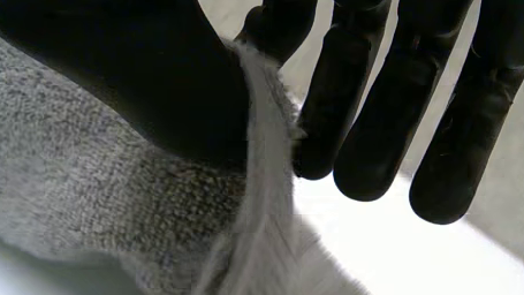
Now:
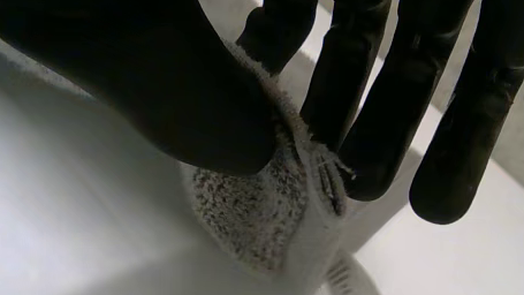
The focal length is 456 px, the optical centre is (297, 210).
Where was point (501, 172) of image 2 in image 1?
[486, 238]
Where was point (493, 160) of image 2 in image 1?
[475, 227]
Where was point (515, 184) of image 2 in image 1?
[500, 250]
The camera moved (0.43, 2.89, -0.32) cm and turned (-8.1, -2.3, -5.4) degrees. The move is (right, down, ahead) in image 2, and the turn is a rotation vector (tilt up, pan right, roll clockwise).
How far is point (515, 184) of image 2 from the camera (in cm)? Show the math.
In image 1: (500, 250)
Lens distortion: small
Corrected for the turn = (500, 250) rotated by (8.1, 2.3, 5.4) degrees = (519, 206)
Shift in y = 206 - 184 = 22 px
Pixels from centre = 206 - 210 = -4 px
Depth = (focal length · move down - pixels from centre · move ahead) / shift = (456 · 2.89 - (-4) · (-0.32)) / 22 = (1317.84 - 1.28) / 22 = 1316.56 / 22 = 59.8 cm
